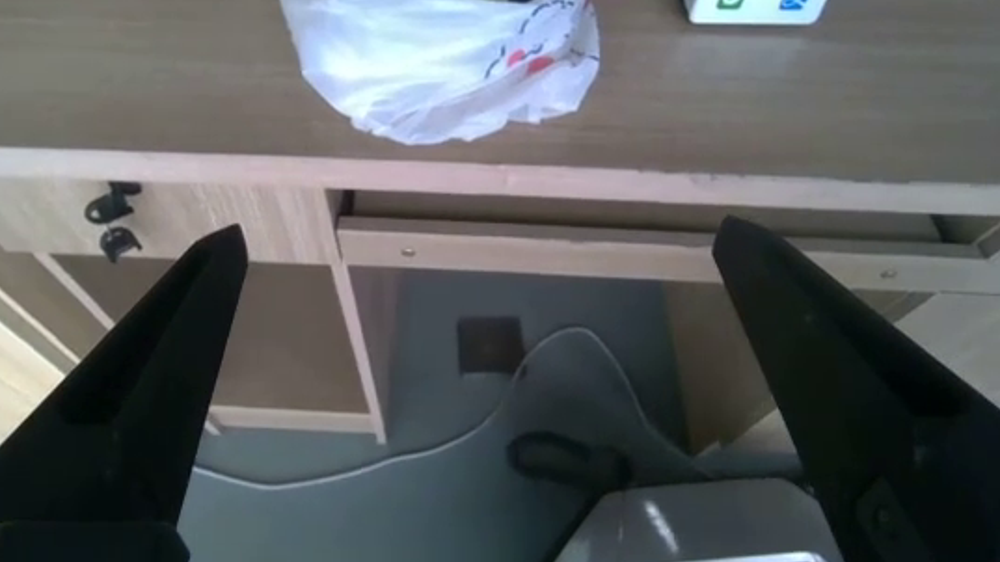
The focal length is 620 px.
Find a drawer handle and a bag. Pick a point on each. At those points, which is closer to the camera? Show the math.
Drawer handle: pixel (108, 209), depth ≈ 42.7 cm
Bag: pixel (434, 62), depth ≈ 34.8 cm
Comparison: 34.8 < 42.7
Answer: bag
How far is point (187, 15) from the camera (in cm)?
46.9
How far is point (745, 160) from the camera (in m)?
0.388
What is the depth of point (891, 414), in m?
0.082
